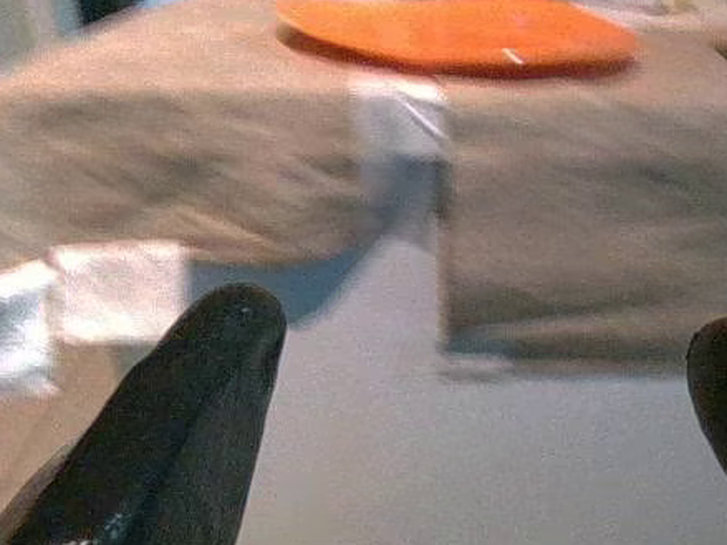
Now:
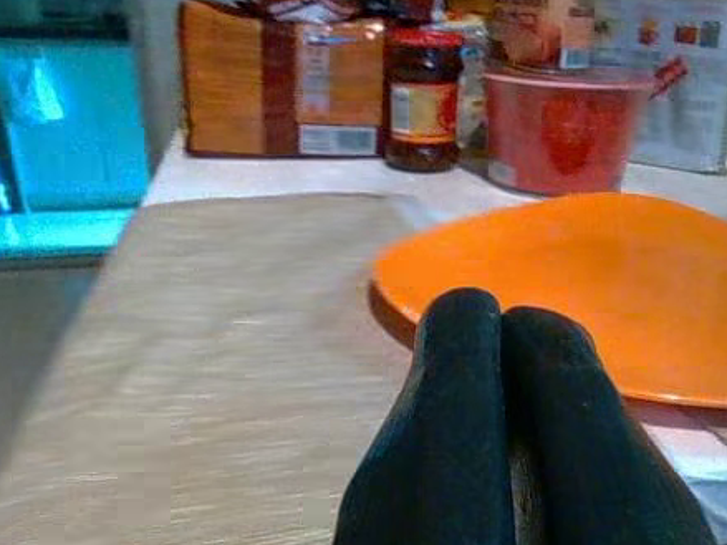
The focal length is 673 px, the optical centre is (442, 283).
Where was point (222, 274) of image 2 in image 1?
[201, 20]
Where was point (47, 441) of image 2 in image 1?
[55, 57]
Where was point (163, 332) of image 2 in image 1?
[144, 34]
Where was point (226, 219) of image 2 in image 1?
[224, 2]
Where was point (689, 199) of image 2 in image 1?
[609, 20]
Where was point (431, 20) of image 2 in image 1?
out of view
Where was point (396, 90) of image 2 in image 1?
out of view
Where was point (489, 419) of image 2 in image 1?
on the gripper
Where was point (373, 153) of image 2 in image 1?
out of view
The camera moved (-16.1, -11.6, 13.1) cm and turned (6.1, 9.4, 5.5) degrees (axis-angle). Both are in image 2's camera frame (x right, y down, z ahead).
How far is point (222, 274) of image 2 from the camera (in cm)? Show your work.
In image 1: (201, 20)
Lens distortion: small
Corrected for the turn = (201, 20) rotated by (-6.1, -9.4, -5.5) degrees = (56, 113)
Disparity in x = 56 - 222 = -166 px
Pixels from centre = 56 - 442 = -386 px
Depth = (focal length × move right - pixels from centre × move ahead) / disparity = (673 × (-16.1) - (-386) × 13.1) / (-166) = (-10835.3 - (-5056.6)) / (-166) = -5778.7 / (-166) = 34.8 cm
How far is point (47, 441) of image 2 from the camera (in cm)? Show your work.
In image 1: (55, 57)
Lens distortion: small
Corrected for the turn = (55, 57) rotated by (-6.1, -9.4, -5.5) degrees = (-114, 159)
Disparity in y = 159 - 441 = -282 px
Pixels from centre = 159 - 283 = -124 px
Depth = (focal length × move down - pixels from centre × move ahead) / disparity = (673 × (-11.6) - (-124) × 13.1) / (-282) = (-7806.8 - (-1624.4)) / (-282) = -6182.4 / (-282) = 21.9 cm
